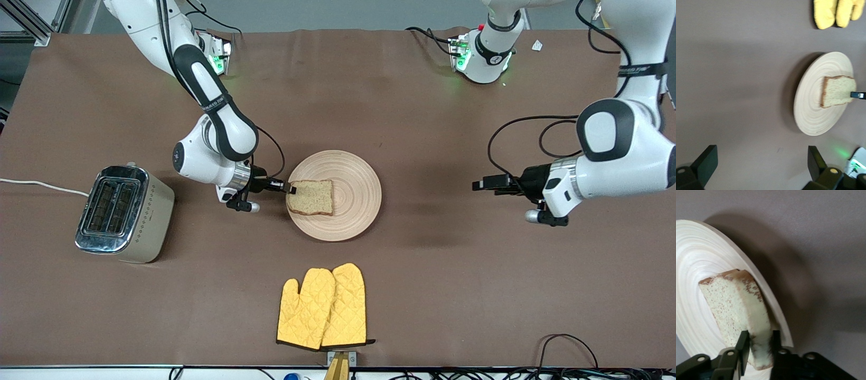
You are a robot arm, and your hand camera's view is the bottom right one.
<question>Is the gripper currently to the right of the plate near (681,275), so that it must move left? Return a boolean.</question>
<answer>True</answer>
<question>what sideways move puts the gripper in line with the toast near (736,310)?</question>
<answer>Estimate: 0.9in to the left.</answer>
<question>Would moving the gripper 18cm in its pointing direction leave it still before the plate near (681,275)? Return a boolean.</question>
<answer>False</answer>
